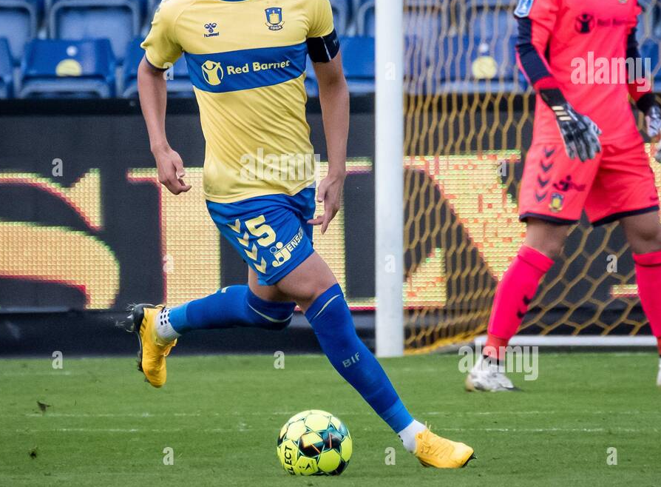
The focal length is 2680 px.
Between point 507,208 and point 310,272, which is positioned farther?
point 507,208

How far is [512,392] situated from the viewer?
37.8 ft

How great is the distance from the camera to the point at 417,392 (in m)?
11.6

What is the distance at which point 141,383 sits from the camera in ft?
42.2

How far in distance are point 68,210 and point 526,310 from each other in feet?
13.6

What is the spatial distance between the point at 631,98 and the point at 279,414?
7.65 feet

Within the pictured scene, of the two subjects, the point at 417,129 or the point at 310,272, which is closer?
the point at 310,272

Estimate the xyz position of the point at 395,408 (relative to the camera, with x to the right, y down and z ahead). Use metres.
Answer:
(0.19, 0.49, 8.00)

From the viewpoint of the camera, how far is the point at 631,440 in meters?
8.82

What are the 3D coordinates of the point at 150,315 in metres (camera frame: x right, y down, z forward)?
(-0.66, 0.26, 9.78)

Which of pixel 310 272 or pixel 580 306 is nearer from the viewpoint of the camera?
pixel 310 272

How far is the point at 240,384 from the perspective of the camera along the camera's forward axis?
12.6 m

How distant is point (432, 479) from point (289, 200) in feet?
4.20

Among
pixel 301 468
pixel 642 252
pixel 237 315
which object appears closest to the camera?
pixel 301 468

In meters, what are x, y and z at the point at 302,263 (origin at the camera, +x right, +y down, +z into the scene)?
(-0.09, 0.06, 8.26)

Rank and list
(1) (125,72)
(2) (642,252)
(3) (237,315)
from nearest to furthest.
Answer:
(3) (237,315) < (2) (642,252) < (1) (125,72)

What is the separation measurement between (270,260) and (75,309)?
6769 millimetres

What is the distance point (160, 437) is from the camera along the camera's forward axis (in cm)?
949

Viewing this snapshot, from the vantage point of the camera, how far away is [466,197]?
14.6 m

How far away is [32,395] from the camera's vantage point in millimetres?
12075

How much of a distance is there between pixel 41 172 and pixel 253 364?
1629 millimetres

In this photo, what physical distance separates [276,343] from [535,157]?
13.3 ft

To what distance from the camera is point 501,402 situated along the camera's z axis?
35.8 feet
